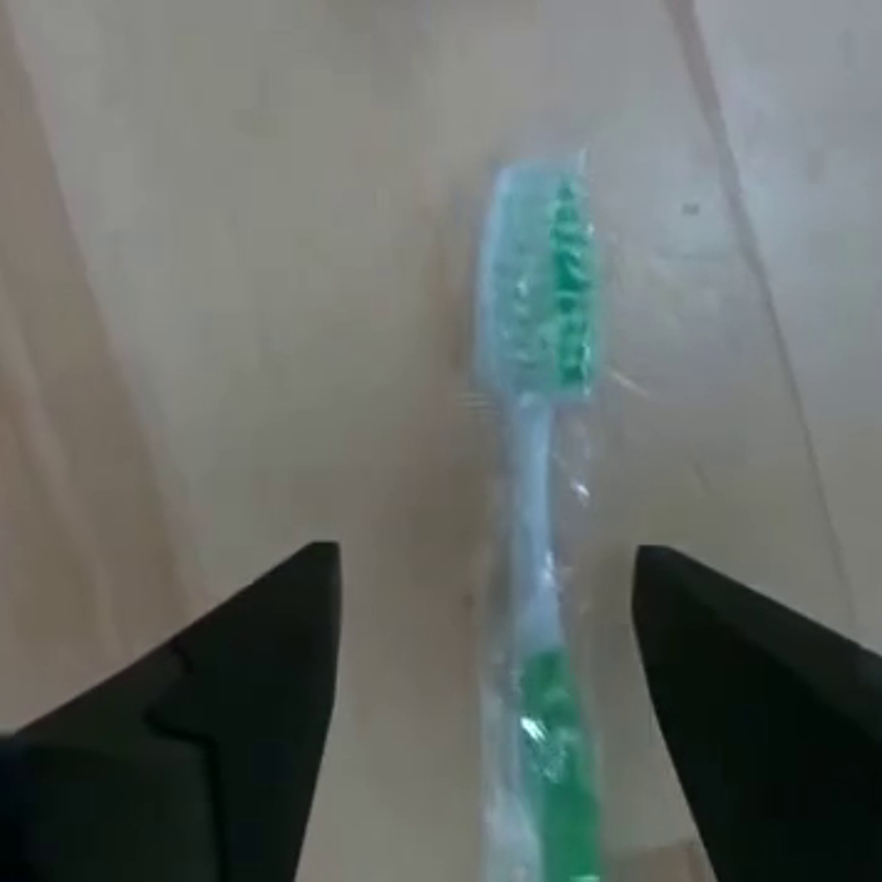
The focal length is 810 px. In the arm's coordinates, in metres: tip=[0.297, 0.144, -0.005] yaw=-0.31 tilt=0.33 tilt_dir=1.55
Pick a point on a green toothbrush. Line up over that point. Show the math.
Green toothbrush: at (541, 486)
Spot straight below the gripper: (490, 563)
Error right in the image ~ 0.008 m
Error up in the image ~ 0.011 m
Image right, in the arm's axes = (cos(yaw), sin(yaw)) = (cos(-0.31), sin(-0.31)) = (0.952, -0.305)
Image up, in the arm's axes = (-sin(yaw), cos(yaw)) = (0.305, 0.952)
Move = error right * image right + error up * image up = 0.008 * (0.952, -0.305) + 0.011 * (0.305, 0.952) = (0.011, 0.008) m
Goal = tip + move = (0.297, 0.144) + (0.011, 0.008) = (0.308, 0.152) m
Distance to move = sqrt(0.011**2 + 0.008**2) = 0.014 m
Already lined up (within 0.02 m)? 0.014 < 0.02, so yes
